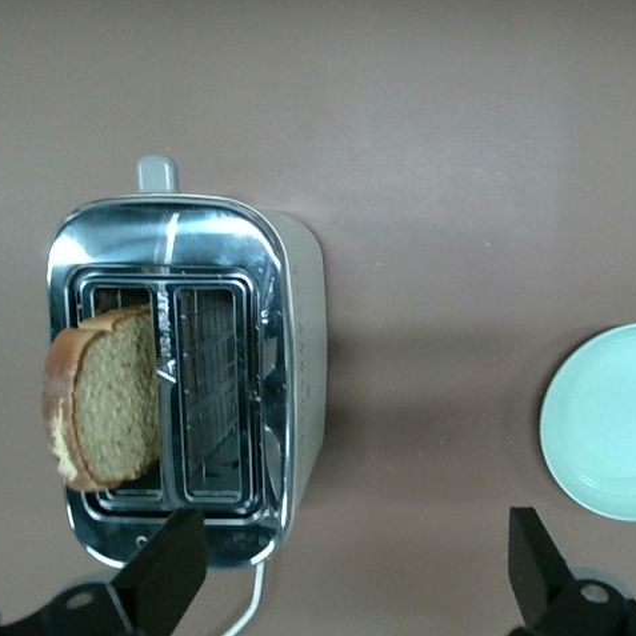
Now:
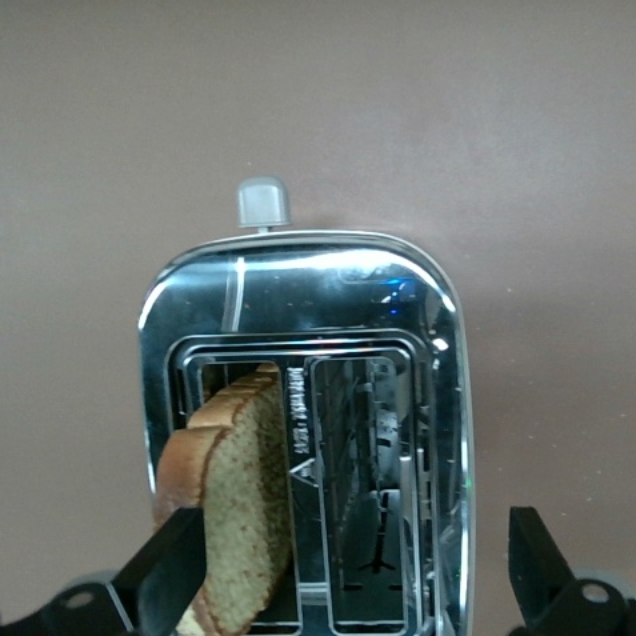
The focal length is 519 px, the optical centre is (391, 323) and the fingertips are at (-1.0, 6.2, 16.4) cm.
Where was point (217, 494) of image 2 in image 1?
[94, 375]
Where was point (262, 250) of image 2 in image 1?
[141, 205]
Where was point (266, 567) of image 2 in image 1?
[139, 447]
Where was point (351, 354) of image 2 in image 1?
[203, 284]
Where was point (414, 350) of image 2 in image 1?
[250, 284]
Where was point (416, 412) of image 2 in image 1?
[250, 331]
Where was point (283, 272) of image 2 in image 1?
[155, 221]
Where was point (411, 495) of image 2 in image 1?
[245, 393]
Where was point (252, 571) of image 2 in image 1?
[125, 444]
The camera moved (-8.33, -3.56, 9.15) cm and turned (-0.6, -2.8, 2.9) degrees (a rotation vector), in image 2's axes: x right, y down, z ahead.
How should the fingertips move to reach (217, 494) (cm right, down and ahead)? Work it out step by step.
In image 1: (94, 375)
Lens distortion: small
Corrected for the turn = (94, 375) rotated by (0.6, 2.8, -2.9) degrees = (130, 382)
Parallax in y = 382 - 494 = -112 px
Pixels from centre = 382 - 323 = 59 px
Depth = (focal length * move down - pixels from centre * move ahead) / parallax = (519 * (-3.56) - 59 * 9.15) / (-112) = (-1847.64 - 539.85) / (-112) = -2387.49 / (-112) = 21.3 cm
Right of the camera = (x - centre x) * depth / focal length = (217 - 391) * 21.3 / 519 = -7.1 cm
Down from the camera = (y - centre y) * depth / focal length = (494 - 323) * 21.3 / 519 = 7.0 cm
Offset = (right, down, depth) - fingertips = (-7.1, 7.0, 21.3) - (-1.0, 6.2, 16.4) = (-6.1, 0.8, 4.9) cm
Would the fingertips close on that exact spot? no
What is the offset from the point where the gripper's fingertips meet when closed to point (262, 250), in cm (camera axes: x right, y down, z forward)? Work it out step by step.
In image 1: (141, 205)
Lens distortion: small
Corrected for the turn = (141, 205) rotated by (0.6, 2.8, -2.9) degrees = (165, 214)
Parallax in x = 165 - 262 = -97 px
Pixels from centre = 165 - 391 = -226 px
Depth = (focal length * move right - pixels from centre * move ahead) / parallax = (519 * (-8.33) - (-226) * 9.15) / (-97) = (-4323.27 - (-2067.9)) / (-97) = -2255.37 / (-97) = 23.3 cm
Right of the camera = (x - centre x) * depth / focal length = (262 - 391) * 23.3 / 519 = -5.8 cm
Down from the camera = (y - centre y) * depth / focal length = (250 - 323) * 23.3 / 519 = -3.3 cm
Offset = (right, down, depth) - fingertips = (-5.8, -3.3, 23.3) - (-1.0, 6.2, 16.4) = (-4.8, -9.5, 6.9) cm
Would the fingertips close on that exact spot? no
